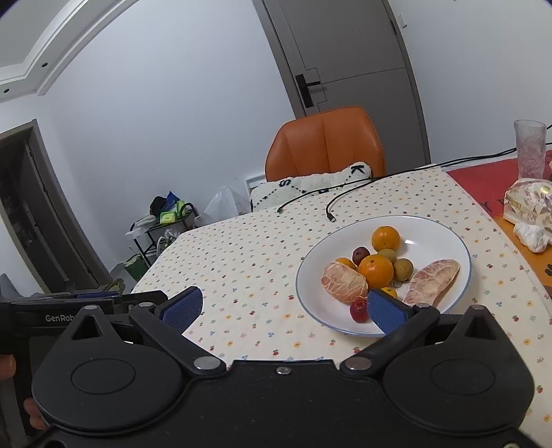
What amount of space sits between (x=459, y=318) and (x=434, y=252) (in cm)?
24.8

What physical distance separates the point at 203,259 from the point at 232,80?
59.96 inches

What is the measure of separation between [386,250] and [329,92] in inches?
60.97

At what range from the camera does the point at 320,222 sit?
494 millimetres

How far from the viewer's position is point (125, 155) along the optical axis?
1.893 metres

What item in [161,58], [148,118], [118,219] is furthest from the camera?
[118,219]

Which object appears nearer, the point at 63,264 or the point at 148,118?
the point at 148,118

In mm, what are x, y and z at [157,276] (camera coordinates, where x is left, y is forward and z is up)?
(285, 525, -107)

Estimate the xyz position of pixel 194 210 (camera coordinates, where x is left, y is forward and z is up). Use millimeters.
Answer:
(733, 2020, 151)

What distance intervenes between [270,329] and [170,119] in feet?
6.312

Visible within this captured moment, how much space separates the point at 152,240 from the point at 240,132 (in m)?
1.267

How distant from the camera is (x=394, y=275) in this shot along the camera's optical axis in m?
0.282

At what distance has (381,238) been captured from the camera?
0.321 m

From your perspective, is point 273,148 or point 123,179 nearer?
point 273,148

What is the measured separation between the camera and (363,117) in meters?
0.808

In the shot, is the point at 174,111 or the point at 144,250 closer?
the point at 174,111

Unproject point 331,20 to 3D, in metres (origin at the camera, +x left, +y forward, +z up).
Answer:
(-0.313, 1.269, 1.377)

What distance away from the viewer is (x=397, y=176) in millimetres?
557

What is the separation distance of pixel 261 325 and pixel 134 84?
2.163 metres

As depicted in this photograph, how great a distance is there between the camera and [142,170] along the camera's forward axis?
1.948 m

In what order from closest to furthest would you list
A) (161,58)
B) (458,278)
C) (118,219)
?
(458,278) < (161,58) < (118,219)

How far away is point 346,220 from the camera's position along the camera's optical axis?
0.467m

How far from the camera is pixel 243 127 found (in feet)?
5.651
